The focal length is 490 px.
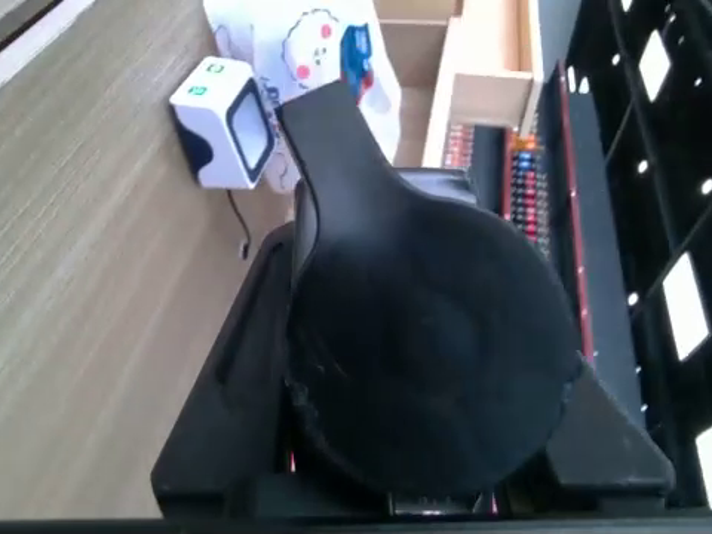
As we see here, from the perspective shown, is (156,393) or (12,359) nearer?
(12,359)

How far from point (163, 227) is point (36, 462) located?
236 mm

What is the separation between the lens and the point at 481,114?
1.095 m

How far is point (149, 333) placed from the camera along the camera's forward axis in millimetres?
491

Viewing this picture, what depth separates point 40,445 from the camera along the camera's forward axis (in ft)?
1.181

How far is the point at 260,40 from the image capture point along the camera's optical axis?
19.73 inches

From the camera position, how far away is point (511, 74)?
103.2cm

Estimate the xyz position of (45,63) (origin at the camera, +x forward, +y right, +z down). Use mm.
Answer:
(311, -208, -137)

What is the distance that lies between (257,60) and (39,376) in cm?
37.1

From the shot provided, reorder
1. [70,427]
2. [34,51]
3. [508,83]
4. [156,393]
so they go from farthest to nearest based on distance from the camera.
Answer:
[508,83] → [156,393] → [70,427] → [34,51]

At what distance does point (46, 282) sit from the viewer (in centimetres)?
34.2

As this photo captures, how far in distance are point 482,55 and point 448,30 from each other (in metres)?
0.229

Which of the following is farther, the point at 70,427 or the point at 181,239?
the point at 181,239

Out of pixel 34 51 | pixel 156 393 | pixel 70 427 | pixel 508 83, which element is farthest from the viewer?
pixel 508 83

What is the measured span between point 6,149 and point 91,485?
310 millimetres

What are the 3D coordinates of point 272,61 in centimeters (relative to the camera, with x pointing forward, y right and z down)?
(51.6, -9.0, -22.2)

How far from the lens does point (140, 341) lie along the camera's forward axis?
47.7cm

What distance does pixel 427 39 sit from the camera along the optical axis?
0.969 metres

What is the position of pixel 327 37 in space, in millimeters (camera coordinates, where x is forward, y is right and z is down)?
(499, -30, -238)

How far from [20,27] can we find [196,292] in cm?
32.6

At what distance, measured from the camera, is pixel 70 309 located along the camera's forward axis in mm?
372

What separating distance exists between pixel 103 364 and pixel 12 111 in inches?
8.95

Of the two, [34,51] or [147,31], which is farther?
[147,31]
